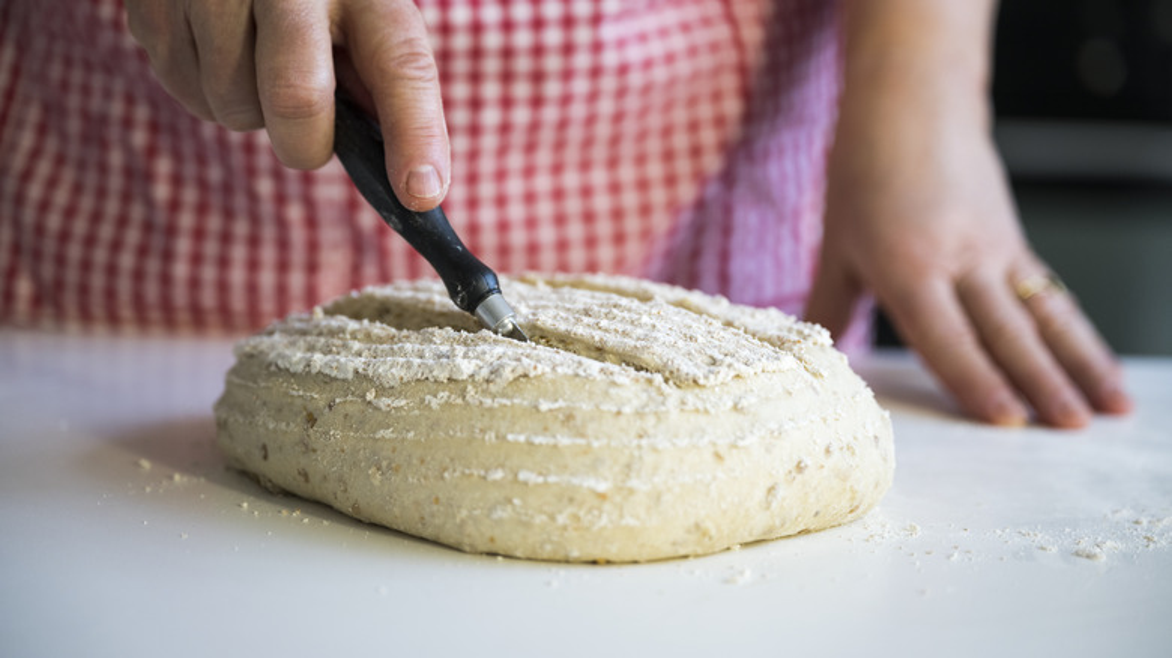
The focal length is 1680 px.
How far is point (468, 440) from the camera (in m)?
0.51
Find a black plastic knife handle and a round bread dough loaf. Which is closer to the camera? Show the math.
Black plastic knife handle: at (403, 220), depth ≈ 56.5 cm
Round bread dough loaf: at (558, 421), depth ≈ 51.1 cm
Compare the depths: 51.1 < 56.5
Closer: round bread dough loaf
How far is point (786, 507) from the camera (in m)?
0.52
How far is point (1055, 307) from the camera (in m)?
0.78
